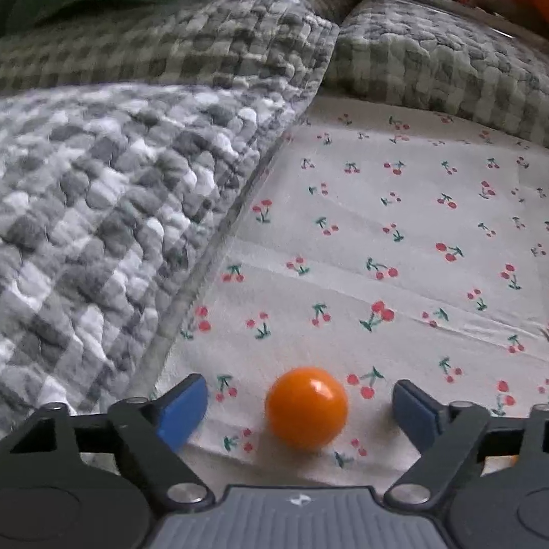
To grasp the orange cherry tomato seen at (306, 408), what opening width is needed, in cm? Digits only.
3.1
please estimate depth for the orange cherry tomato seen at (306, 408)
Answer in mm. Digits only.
129
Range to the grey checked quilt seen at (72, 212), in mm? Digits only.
142
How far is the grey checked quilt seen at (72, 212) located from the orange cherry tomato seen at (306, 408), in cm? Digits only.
12.7
